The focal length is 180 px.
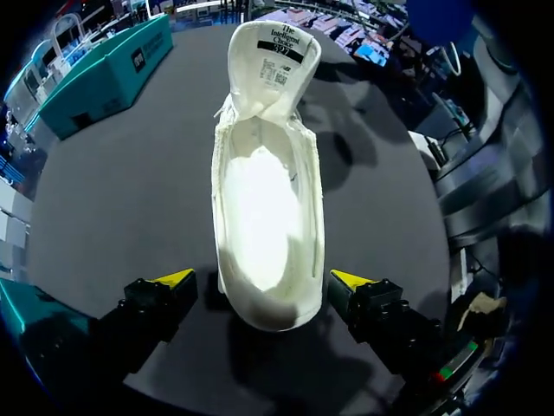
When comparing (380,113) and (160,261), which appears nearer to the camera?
(160,261)

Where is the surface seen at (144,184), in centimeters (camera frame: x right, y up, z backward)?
(-17.3, 3.2, -20.8)

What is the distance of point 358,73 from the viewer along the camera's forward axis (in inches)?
14.90

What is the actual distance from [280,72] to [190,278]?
0.511 ft

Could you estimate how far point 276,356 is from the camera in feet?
0.518

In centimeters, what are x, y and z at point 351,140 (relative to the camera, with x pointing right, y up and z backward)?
(13.2, 11.0, -26.9)

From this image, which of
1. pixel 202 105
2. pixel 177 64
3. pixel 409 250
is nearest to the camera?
pixel 409 250

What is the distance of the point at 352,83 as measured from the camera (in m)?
0.345

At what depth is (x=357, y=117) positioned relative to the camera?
0.295 m

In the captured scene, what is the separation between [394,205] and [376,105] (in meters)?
0.257

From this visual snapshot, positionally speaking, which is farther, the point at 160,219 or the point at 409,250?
the point at 409,250

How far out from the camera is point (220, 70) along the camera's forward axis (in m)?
0.309

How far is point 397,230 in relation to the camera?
0.224 metres

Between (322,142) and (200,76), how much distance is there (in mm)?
294

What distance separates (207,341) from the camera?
0.156 m

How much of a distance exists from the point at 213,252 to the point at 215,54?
488 mm

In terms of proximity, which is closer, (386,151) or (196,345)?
(196,345)

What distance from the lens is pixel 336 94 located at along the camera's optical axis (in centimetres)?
31.4

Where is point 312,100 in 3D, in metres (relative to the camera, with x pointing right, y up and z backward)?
(0.078, 0.198, -0.294)

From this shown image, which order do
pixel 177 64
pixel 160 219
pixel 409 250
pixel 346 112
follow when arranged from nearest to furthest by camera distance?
pixel 160 219
pixel 409 250
pixel 346 112
pixel 177 64

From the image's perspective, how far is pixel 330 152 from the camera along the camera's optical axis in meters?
0.254

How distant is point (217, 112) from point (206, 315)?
0.286 m

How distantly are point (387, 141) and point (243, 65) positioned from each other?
30.3 cm
